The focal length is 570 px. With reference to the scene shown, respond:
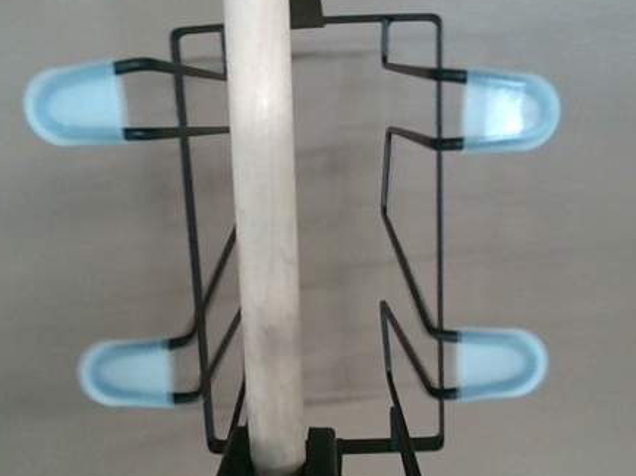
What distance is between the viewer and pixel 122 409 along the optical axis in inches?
16.14

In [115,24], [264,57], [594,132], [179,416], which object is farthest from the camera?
[179,416]

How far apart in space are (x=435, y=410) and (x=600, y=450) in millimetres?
135

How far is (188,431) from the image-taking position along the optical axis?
1.365ft

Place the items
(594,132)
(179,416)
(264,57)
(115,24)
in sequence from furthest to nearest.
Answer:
(179,416), (594,132), (115,24), (264,57)

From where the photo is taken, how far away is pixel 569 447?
16.87 inches

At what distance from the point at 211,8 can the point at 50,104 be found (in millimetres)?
245

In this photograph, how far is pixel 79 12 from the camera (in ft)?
1.123

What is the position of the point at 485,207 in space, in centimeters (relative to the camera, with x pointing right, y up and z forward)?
(11.2, 2.0, 37.9)

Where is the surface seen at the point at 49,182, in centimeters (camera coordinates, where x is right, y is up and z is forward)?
(-17.4, 3.6, 36.7)

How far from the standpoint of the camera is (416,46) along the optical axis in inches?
13.87

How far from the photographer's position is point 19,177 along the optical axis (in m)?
0.366

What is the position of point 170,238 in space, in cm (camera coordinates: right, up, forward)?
(-9.8, 0.0, 37.9)

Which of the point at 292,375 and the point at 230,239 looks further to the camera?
the point at 230,239

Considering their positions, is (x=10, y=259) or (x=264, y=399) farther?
(x=10, y=259)

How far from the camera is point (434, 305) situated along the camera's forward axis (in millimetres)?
396

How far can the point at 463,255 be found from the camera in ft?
1.271

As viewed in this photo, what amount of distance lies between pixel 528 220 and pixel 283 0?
1.040 ft

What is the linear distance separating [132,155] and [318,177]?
12.0 centimetres

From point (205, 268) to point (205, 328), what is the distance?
4.0 centimetres

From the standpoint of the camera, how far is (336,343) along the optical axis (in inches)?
15.81

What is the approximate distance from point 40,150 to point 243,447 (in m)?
0.289

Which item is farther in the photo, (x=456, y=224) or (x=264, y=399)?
(x=456, y=224)
